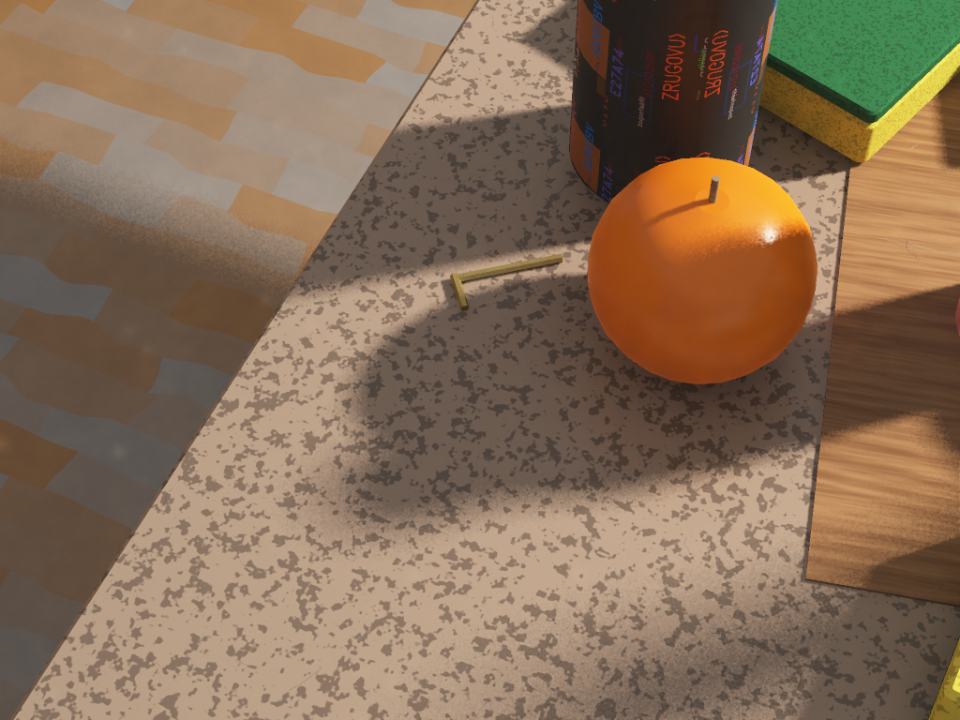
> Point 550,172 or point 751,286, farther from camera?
point 550,172
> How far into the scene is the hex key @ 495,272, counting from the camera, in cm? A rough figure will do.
62
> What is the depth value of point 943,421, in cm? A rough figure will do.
58
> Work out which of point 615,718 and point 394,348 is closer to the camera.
point 615,718
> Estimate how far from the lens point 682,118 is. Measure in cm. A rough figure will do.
59
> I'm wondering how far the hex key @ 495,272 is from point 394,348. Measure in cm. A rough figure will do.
5
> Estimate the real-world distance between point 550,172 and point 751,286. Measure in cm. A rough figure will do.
13
